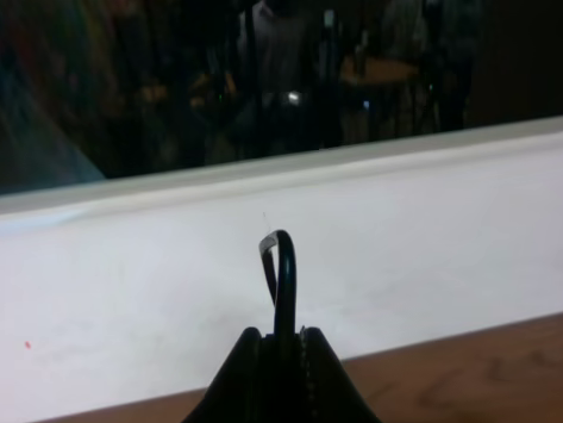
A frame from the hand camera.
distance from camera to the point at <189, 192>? roughly 19.4 inches
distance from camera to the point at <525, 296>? roughly 27.2 inches
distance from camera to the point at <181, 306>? roughly 22.3 inches
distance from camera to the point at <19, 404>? roughly 23.8 inches
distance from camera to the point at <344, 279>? roughly 23.4 inches
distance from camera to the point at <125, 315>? roughly 21.9 inches
